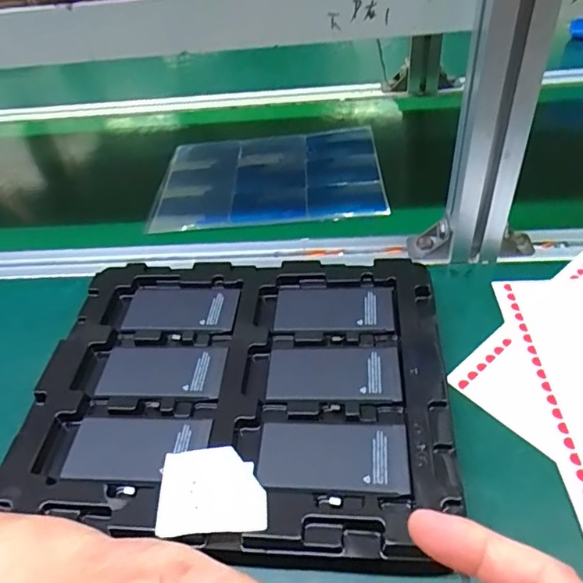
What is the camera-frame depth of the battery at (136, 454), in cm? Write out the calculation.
Edges: (72, 442), (207, 446)
Physical span across the view ≈ 8.5 cm
Apparent span = √((207 - 72)² + (446 - 442)²) = 135 px
Focal length ≈ 500 px
Distance = focal length · physical span / apparent span = 500 · 8.5 / 135 = 31.5 cm
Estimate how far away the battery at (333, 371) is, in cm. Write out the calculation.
Edges: (268, 375), (400, 375)
Physical span across the view ≈ 8.9 cm
Apparent span = 400 - 268 = 132 px
Distance = focal length · physical span / apparent span = 500 · 8.9 / 132 = 33.7 cm
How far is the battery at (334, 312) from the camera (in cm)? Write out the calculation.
Edges: (275, 310), (393, 308)
Physical span across the view ≈ 8.9 cm
Apparent span = √((393 - 275)² + (310 - 308)²) = 118 px
Distance = focal length · physical span / apparent span = 500 · 8.9 / 118 = 37.7 cm
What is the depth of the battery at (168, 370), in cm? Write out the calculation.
Edges: (101, 373), (222, 373)
Physical span across the view ≈ 8.6 cm
Apparent span = 222 - 101 = 121 px
Distance = focal length · physical span / apparent span = 500 · 8.6 / 121 = 35.5 cm
